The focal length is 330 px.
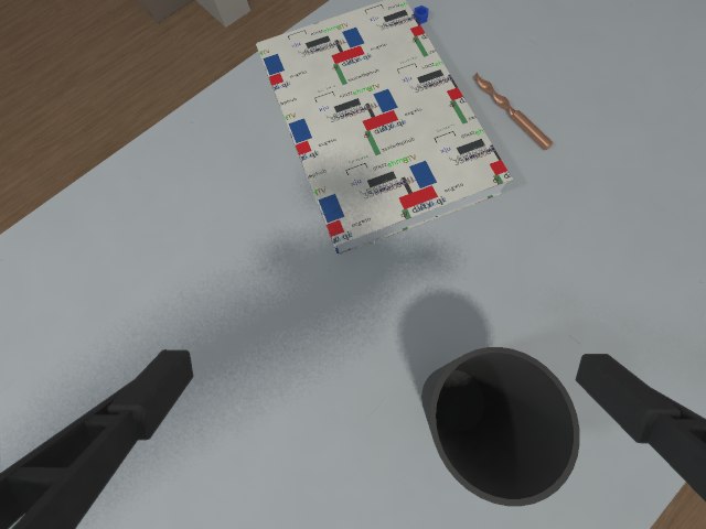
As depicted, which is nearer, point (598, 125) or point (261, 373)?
point (261, 373)

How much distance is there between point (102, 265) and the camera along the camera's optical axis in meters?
0.317

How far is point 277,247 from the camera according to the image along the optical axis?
1.029ft

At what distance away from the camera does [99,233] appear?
1.073ft

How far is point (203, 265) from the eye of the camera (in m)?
0.312

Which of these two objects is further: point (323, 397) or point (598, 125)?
point (598, 125)

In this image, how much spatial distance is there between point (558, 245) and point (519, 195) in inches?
2.28

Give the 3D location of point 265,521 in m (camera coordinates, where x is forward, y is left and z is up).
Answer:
(0.251, 0.066, -0.195)

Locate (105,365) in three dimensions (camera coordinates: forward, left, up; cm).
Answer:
(29.0, 21.7, -8.8)

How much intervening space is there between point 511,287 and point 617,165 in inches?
6.52

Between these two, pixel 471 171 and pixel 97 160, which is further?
pixel 97 160

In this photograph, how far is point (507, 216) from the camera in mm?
311

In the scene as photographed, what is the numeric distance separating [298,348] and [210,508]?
5.31 inches

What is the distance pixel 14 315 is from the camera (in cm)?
30.7

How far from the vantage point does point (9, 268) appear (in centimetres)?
32.1

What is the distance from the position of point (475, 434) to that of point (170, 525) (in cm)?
24.2

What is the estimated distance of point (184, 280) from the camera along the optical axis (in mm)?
309
